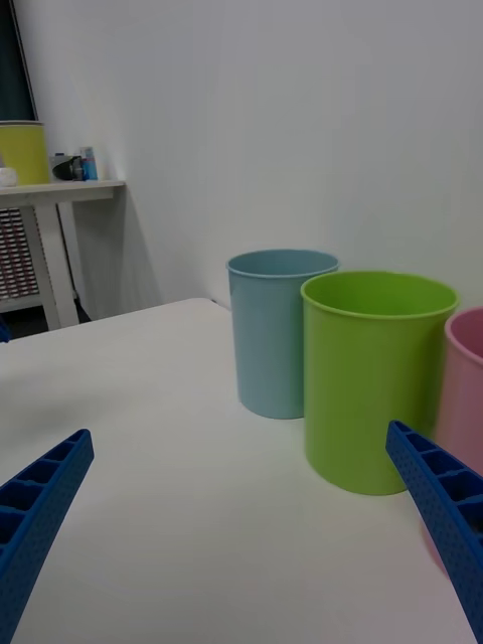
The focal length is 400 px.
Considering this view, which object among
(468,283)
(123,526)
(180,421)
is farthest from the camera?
(180,421)

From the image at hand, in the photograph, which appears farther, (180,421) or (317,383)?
(180,421)

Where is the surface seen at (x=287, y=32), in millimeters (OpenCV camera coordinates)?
(83, -485, 647)

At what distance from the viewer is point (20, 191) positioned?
1.369 meters

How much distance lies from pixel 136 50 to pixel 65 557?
1283 mm

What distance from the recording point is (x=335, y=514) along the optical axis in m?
0.423

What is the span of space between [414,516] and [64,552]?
0.362 meters

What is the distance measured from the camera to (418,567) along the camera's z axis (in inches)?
14.32

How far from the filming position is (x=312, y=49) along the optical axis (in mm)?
613

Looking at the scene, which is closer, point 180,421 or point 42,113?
point 180,421

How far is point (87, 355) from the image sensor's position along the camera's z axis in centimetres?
81.1

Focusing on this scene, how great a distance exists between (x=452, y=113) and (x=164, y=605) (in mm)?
607

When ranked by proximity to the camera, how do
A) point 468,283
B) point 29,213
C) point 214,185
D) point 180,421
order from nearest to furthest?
point 468,283, point 180,421, point 214,185, point 29,213

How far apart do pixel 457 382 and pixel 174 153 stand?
101.1 centimetres

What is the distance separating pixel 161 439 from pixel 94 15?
4.922 feet

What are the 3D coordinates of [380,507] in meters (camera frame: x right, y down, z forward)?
(0.157, 0.200, 0.428)

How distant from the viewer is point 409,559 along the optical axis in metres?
0.370

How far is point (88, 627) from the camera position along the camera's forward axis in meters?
0.329

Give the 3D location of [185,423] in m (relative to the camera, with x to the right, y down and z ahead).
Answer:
(-0.077, 0.146, 0.587)

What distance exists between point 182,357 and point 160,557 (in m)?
0.436

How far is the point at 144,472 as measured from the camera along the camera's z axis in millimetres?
495

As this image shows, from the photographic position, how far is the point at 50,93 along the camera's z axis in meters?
2.075

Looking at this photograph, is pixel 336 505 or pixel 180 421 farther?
pixel 180 421
